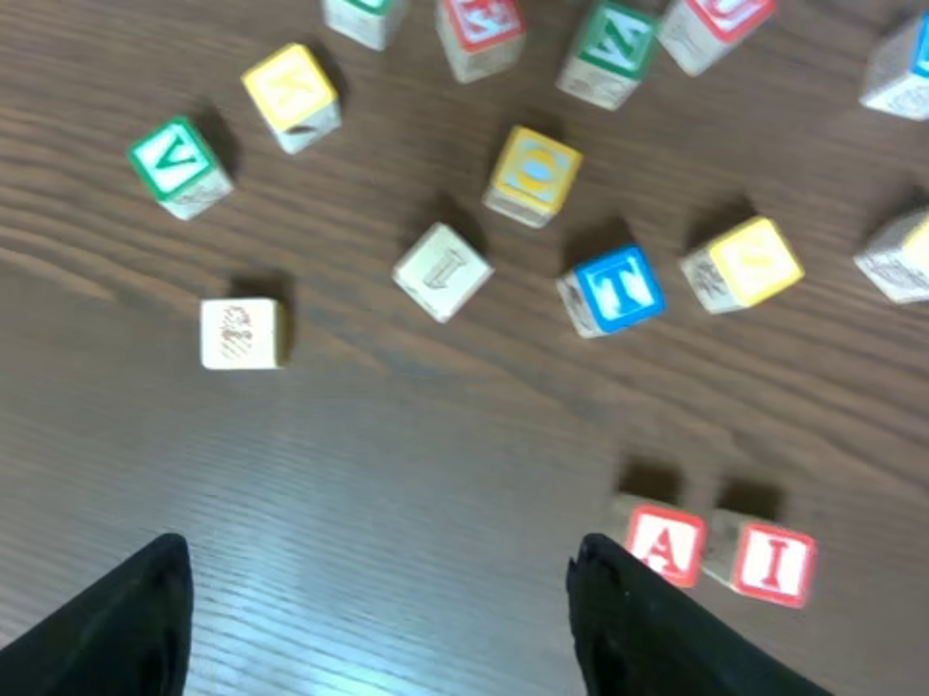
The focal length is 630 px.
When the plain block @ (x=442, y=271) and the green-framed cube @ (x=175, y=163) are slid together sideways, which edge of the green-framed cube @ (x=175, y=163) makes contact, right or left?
right
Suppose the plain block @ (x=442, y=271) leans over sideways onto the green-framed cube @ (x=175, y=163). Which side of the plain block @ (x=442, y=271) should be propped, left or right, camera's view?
left
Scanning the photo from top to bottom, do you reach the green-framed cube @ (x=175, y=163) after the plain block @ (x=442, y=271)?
no
